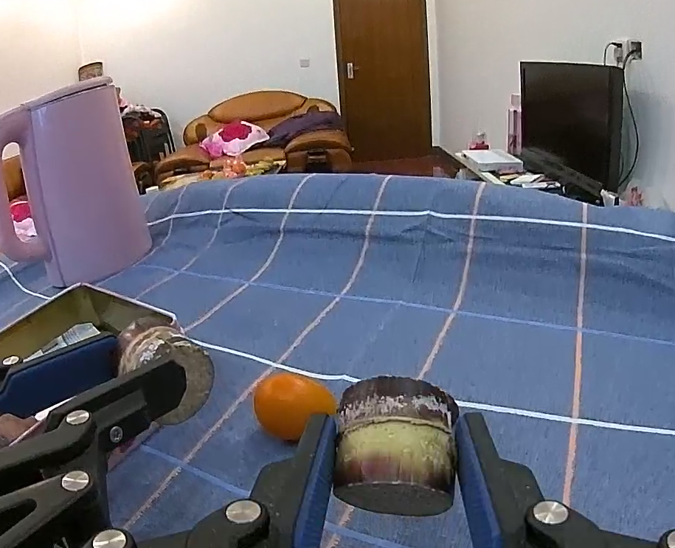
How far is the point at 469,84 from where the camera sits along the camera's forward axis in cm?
316.5

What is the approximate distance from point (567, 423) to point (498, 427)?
0.037 metres

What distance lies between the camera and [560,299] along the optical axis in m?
0.295

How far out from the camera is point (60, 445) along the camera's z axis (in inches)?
3.63

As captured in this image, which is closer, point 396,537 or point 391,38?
point 396,537

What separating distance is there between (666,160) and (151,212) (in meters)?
1.462

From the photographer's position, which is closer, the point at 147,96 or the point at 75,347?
the point at 75,347

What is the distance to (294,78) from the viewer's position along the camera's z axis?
158.00 inches

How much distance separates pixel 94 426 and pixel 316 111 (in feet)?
12.855

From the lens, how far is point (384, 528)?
0.536 feet

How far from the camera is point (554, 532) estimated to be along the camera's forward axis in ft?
0.206

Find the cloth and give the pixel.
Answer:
[386, 335]

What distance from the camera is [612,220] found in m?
0.298

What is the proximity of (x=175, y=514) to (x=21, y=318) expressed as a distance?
0.211m

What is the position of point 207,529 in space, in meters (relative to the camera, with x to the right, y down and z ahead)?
(-0.025, 0.046, 0.071)

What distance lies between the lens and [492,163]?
6.541ft

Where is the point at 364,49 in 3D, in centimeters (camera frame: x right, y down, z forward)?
(20.1, -214.2, 394.8)

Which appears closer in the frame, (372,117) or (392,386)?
(392,386)
